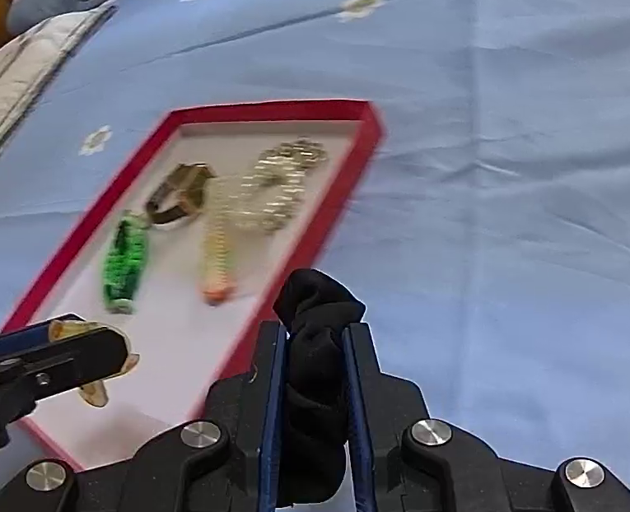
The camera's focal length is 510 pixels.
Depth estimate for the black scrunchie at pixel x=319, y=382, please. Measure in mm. Maybe 127 millimeters.
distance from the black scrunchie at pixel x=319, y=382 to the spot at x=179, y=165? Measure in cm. Looks like 32 centimeters.
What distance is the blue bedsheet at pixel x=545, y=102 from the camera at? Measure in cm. It's about 29 centimeters away.
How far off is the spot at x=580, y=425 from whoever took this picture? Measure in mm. The spot at x=580, y=425 sits about 182 millimeters away.
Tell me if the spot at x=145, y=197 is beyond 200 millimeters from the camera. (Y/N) Y
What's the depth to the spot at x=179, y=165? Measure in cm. Close to 41 centimeters.
